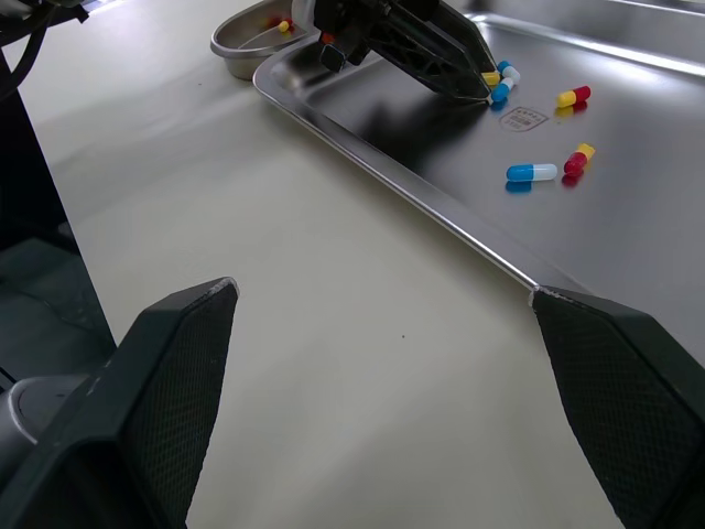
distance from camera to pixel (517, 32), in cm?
roughly 30.3 cm
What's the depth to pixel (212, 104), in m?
roughly 0.322 m
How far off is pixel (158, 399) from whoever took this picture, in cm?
roughly 6.2 cm
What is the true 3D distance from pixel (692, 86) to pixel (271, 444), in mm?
roughly 274 mm
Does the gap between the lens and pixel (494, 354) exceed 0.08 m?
yes
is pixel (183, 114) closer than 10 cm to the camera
no
